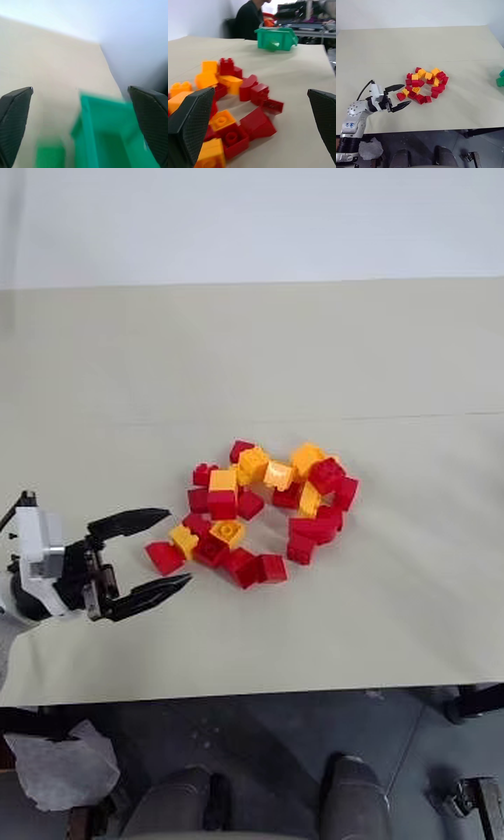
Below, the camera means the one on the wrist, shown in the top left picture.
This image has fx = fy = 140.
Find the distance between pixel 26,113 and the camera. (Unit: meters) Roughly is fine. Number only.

0.09

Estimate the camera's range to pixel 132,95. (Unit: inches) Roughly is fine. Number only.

4

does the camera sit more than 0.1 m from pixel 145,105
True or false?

false

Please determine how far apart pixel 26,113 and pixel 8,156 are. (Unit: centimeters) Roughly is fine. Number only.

3

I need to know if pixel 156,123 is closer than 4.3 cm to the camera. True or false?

false

